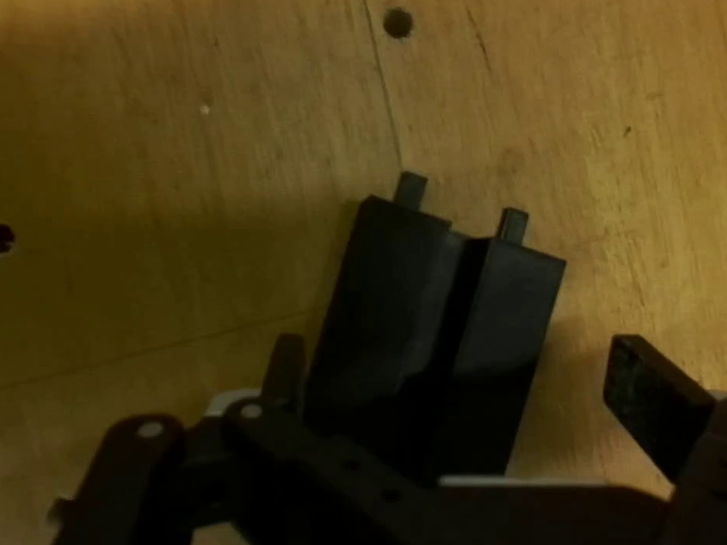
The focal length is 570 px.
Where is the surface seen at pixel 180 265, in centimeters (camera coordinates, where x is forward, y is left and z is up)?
(16.5, 5.4, 0.2)

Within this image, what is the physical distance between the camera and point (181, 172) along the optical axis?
165 mm

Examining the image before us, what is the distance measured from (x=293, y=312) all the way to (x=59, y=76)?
0.09 metres

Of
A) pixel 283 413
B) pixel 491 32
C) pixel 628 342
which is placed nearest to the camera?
pixel 283 413

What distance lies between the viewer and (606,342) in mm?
191

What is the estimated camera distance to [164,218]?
164mm

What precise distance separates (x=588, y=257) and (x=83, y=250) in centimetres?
15.7

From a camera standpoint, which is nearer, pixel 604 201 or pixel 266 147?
pixel 266 147

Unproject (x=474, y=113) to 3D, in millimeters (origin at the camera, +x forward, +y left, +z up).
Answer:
(181, -35, 50)

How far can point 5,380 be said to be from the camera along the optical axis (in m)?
0.16

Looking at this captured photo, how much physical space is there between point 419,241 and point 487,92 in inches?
2.19

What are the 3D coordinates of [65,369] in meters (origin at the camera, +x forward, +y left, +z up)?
(0.159, 0.085, -0.028)

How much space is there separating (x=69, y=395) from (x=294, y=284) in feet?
0.23

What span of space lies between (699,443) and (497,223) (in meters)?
0.10

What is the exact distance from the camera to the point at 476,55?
181 millimetres

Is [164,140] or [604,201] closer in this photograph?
[164,140]

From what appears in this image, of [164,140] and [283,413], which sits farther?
[164,140]

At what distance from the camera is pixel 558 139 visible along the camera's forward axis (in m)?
0.19

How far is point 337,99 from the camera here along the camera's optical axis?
0.17 m

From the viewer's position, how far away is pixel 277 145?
0.17 meters

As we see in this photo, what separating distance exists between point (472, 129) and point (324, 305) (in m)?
0.07

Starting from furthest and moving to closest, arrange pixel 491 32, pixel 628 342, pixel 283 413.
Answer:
pixel 491 32
pixel 628 342
pixel 283 413

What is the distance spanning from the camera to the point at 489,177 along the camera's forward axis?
183 mm
